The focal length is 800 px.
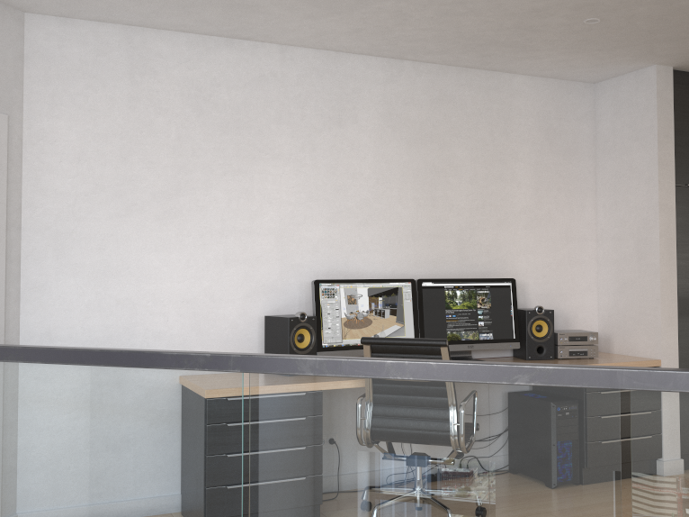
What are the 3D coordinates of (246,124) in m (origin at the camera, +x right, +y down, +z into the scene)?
(-0.57, -0.79, 4.70)

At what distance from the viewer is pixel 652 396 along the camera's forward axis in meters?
1.87

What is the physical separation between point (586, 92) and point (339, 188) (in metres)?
2.11

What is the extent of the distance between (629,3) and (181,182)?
2593 mm

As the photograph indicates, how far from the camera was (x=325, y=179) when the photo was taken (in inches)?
193

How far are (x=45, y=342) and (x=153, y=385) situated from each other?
2135 millimetres

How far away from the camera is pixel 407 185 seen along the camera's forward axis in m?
5.13

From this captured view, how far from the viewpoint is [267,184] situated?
4747 mm

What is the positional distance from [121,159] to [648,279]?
344 cm

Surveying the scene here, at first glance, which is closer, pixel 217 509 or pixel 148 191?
pixel 217 509

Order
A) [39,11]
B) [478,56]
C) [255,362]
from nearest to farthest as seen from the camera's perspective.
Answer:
1. [255,362]
2. [39,11]
3. [478,56]

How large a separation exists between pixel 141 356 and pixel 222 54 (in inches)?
107

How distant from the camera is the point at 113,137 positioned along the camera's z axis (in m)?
4.40

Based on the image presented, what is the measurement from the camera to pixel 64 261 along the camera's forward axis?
429 centimetres

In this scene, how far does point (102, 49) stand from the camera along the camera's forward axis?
4381 mm

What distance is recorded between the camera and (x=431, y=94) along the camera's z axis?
5.21 meters

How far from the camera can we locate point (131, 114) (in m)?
4.44

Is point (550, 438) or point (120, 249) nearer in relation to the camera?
point (550, 438)

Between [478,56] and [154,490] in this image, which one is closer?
[154,490]

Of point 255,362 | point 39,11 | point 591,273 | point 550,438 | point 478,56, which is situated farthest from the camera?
point 591,273

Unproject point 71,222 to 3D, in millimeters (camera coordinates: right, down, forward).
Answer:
(-1460, -191, 4306)

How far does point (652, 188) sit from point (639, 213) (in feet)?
0.65

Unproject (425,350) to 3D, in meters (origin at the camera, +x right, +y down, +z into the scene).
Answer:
(0.41, 0.47, 4.06)
